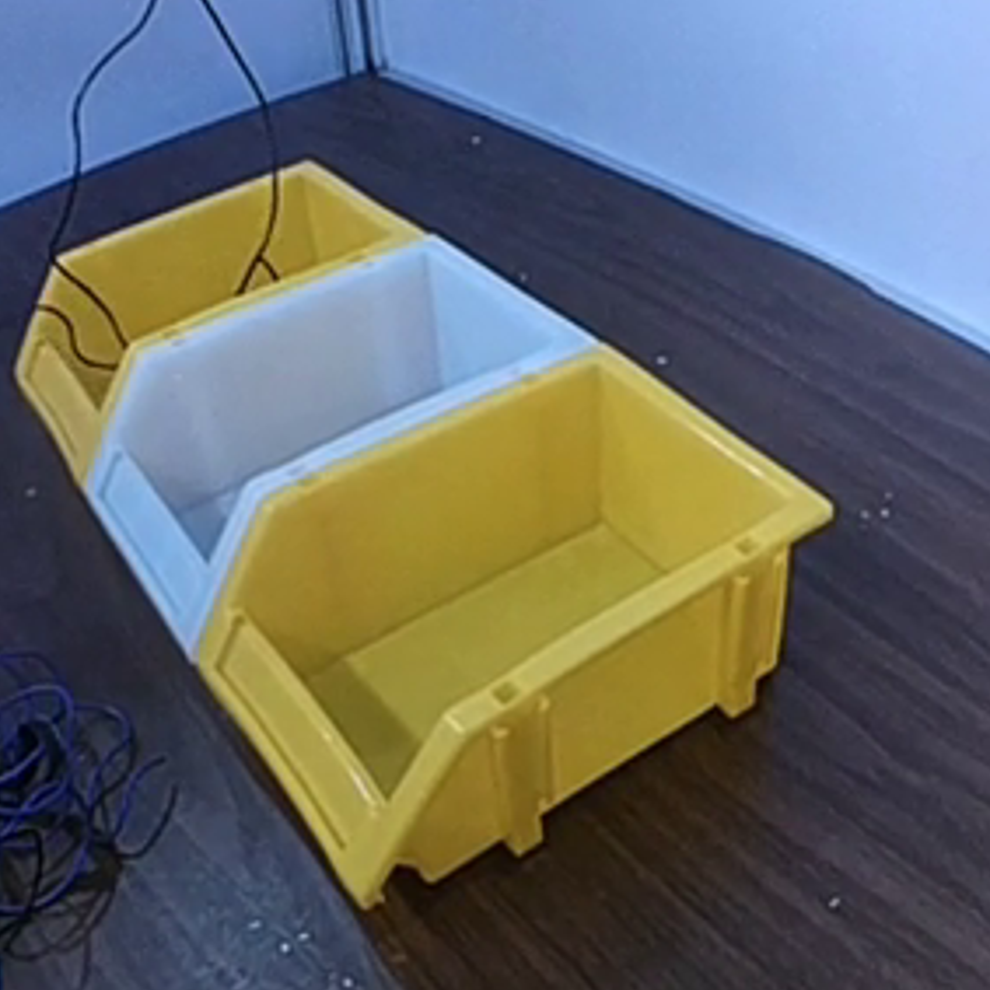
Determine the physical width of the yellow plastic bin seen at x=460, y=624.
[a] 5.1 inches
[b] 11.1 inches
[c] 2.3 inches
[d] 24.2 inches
a
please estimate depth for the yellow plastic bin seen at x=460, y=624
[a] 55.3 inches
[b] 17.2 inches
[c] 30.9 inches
b
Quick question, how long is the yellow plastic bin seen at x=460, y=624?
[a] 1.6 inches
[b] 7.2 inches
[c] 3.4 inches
b
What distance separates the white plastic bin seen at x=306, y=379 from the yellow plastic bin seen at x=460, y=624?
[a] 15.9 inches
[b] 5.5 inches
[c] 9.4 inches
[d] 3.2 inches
b
